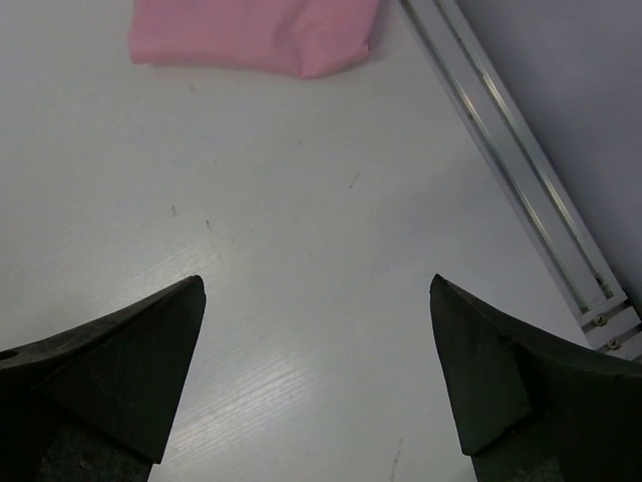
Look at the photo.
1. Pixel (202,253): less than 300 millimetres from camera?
no
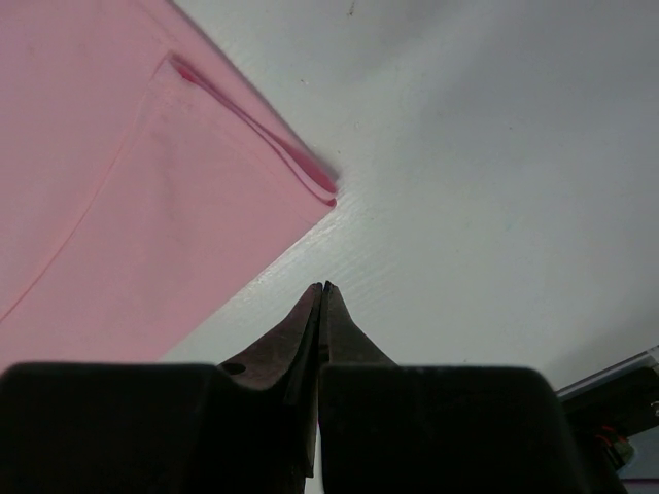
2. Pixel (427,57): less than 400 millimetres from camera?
yes
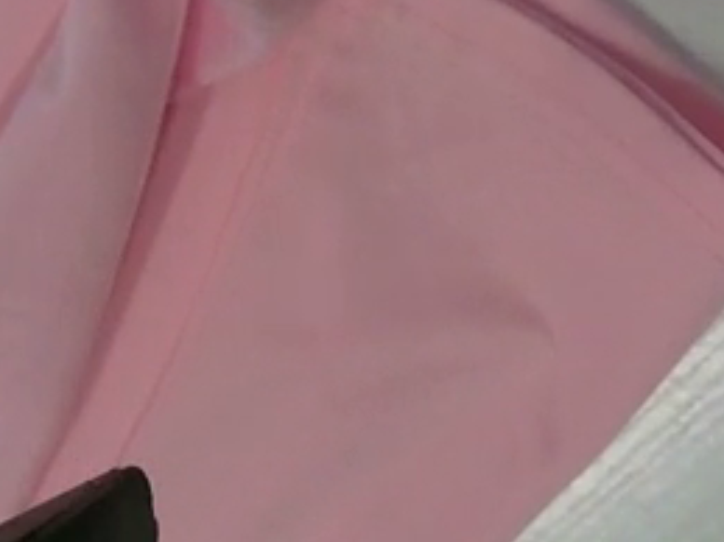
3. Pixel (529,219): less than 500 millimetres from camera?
yes
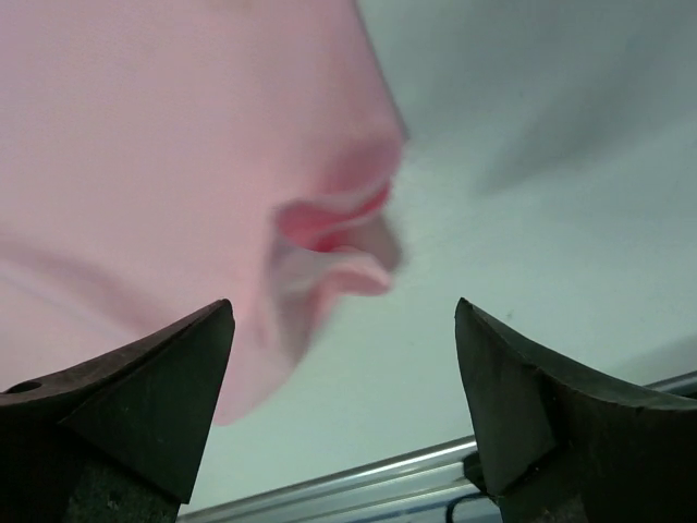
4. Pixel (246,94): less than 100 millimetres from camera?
no
